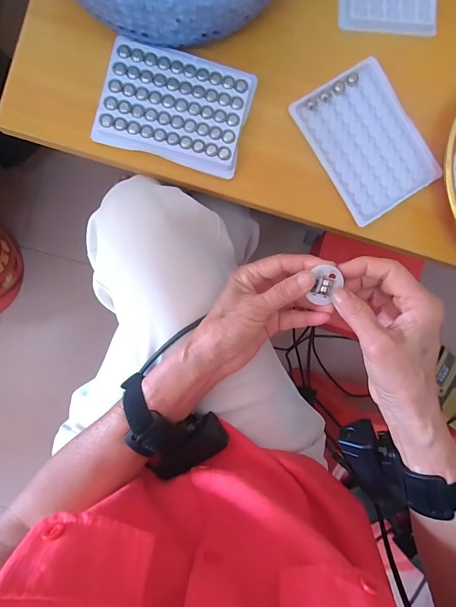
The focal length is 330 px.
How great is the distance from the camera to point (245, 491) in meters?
0.264

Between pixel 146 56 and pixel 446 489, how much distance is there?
418 mm

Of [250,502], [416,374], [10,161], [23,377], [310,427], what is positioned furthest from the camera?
[23,377]

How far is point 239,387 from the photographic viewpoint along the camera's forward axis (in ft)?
1.092

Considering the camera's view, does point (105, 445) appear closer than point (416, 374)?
No

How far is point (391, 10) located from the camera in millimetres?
304

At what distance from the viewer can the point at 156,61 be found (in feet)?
0.944

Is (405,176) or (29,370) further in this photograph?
(29,370)

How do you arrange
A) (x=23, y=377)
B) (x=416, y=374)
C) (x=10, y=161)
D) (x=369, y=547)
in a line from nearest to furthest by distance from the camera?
1. (x=416, y=374)
2. (x=369, y=547)
3. (x=10, y=161)
4. (x=23, y=377)

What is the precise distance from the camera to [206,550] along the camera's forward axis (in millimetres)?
234

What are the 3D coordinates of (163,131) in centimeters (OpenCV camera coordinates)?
(-5.6, -14.9, 28.8)

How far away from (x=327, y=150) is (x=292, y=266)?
0.400ft

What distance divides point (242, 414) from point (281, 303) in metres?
0.133

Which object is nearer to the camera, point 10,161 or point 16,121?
point 16,121

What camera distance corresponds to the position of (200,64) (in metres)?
0.290

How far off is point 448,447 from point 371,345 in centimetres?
9.3

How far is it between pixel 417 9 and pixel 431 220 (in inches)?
7.59

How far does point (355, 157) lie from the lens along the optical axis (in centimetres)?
30.9

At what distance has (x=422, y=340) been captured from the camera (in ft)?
0.754

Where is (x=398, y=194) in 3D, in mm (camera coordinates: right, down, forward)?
(160, -103, 312)

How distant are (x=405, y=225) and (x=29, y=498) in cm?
40.2

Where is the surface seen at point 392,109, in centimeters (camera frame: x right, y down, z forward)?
(15.4, -18.3, 31.1)

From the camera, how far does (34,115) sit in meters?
0.294
